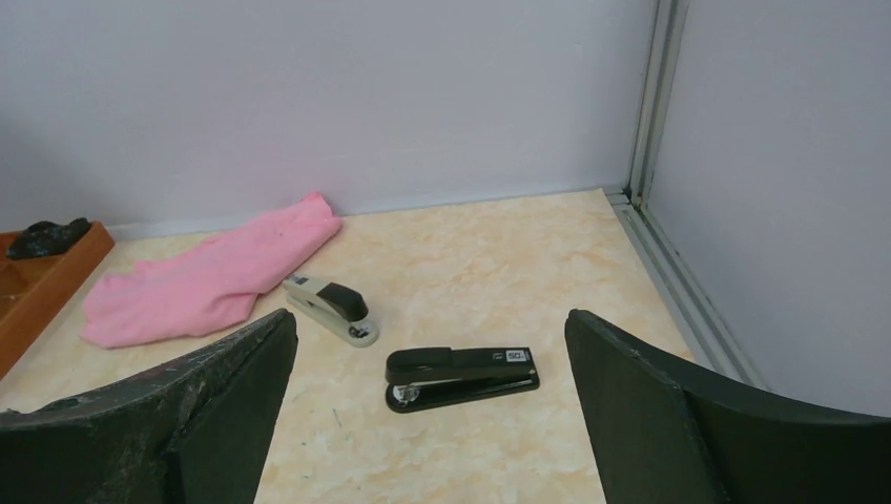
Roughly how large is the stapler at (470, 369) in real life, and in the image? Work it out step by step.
Physical size: about 14.2 cm
Edges: (389, 384), (532, 358)
Size in pixels = sqrt((532 - 389)^2 + (384 - 358)^2) = 145 px
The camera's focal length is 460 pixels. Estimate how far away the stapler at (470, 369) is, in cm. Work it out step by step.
Depth = focal length * physical size / size in pixels = 460 * 14.2 / 145 = 45.0 cm
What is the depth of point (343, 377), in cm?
50.1
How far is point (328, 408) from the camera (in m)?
0.47
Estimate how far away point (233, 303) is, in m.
0.58
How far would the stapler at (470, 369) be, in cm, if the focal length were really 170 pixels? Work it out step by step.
Depth = focal length * physical size / size in pixels = 170 * 14.2 / 145 = 16.6 cm
